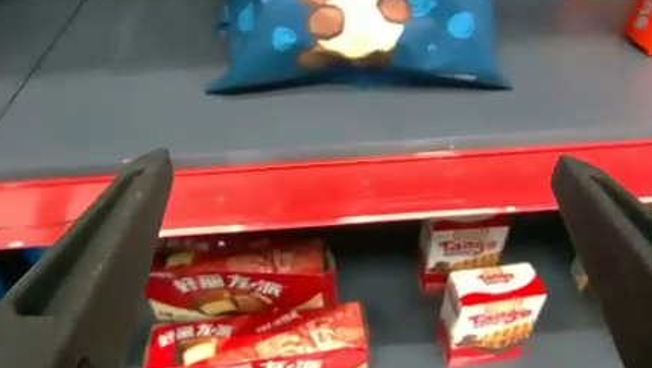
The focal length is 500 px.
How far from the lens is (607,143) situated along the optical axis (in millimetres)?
328

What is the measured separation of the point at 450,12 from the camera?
0.337 meters

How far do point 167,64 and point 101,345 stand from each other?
1.109 ft

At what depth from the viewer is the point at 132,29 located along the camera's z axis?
0.430 metres

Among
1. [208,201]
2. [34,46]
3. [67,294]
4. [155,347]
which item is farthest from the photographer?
[155,347]

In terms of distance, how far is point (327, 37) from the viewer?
32.2cm

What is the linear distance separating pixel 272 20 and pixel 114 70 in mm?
146

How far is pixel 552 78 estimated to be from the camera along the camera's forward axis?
376 millimetres

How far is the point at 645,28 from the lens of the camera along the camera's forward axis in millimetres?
403

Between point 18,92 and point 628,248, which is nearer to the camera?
point 628,248

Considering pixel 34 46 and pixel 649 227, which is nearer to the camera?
pixel 649 227

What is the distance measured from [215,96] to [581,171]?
285 mm

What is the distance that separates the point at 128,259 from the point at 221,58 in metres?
0.320

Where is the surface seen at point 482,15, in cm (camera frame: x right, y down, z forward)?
(11.0, -11.8, 34.5)

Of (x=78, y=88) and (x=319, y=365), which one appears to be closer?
(x=78, y=88)

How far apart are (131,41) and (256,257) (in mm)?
328

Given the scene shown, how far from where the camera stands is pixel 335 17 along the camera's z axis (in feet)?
1.041

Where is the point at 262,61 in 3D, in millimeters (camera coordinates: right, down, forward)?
(-43, -82, 334)

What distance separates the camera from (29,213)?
0.980 feet

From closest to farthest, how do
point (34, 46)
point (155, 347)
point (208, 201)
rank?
point (208, 201) → point (34, 46) → point (155, 347)

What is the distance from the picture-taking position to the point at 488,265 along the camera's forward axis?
29.39 inches

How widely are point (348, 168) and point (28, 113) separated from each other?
226mm

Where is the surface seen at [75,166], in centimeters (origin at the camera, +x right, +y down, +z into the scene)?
(-15.2, -1.1, 30.2)
